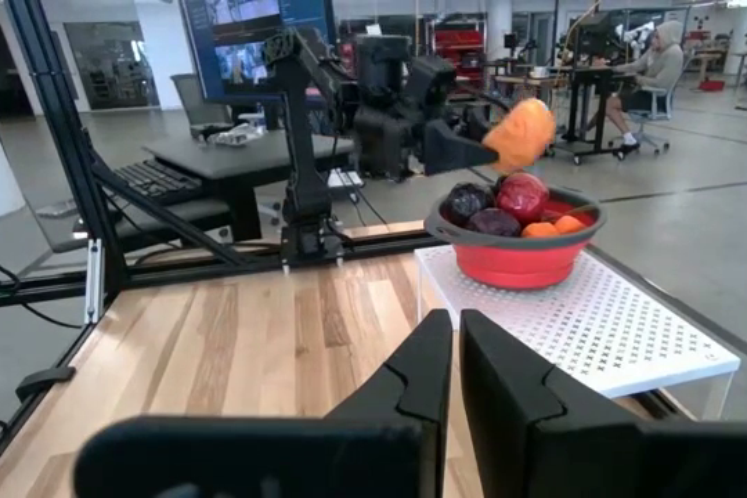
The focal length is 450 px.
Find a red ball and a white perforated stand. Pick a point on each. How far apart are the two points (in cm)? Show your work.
Red ball: pixel (520, 199), depth ≈ 51.4 cm
White perforated stand: pixel (588, 323), depth ≈ 45.3 cm
Difference across the image ≈ 14.2 cm
Depth difference = 51.4 - 45.3 = 6.1 cm
Distance = √(difference across the image² + depth difference²) = √(14.2² + 6.1²) = 15.5 cm
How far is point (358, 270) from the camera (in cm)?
88.5
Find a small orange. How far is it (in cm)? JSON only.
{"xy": [567, 226], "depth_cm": 50.0}
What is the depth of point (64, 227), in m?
0.935
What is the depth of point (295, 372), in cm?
61.1
